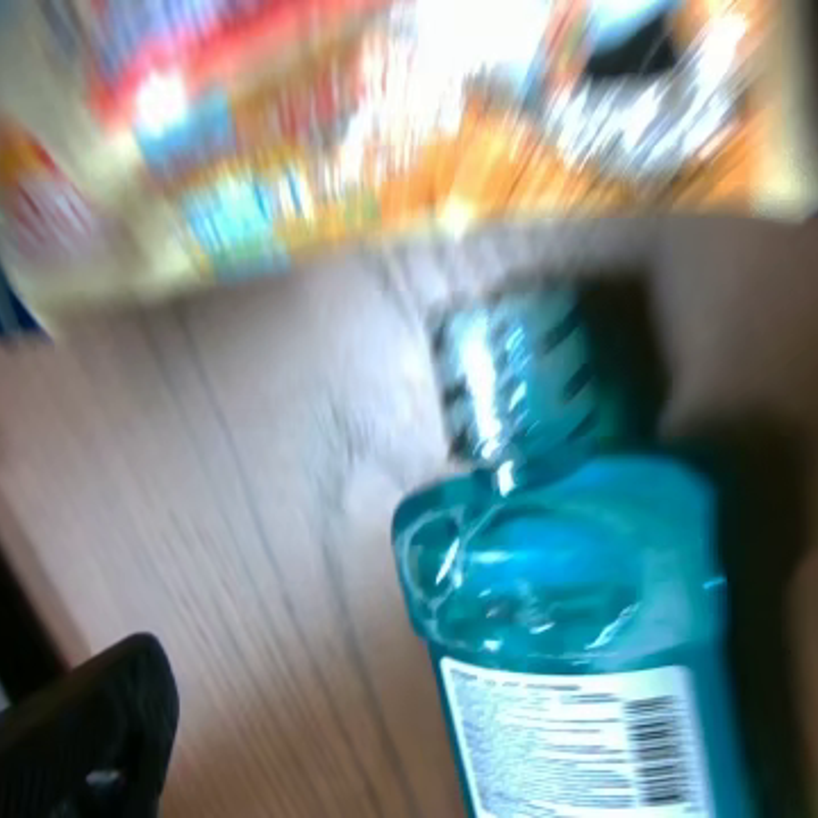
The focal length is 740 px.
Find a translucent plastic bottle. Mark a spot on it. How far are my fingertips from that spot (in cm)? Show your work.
Where the fingertips would meet: at (518, 676), depth ~ 9.5 cm
Translucent plastic bottle: at (555, 544), depth ~ 14.6 cm
Forward = object depth - fingertip depth = 14.6 - 9.5 = 5.1 cm
Right of the fingertips ~ 0.7 cm
Down from the fingertips ~ -0.8 cm
Total distance = sqrt(forward**2 + right**2 + down**2) = sqrt(5.1**2 + 0.7**2 + (-0.8)**2) = 5.2 cm
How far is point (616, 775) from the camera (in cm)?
15.2
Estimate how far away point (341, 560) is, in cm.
21.0
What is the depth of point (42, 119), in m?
0.15
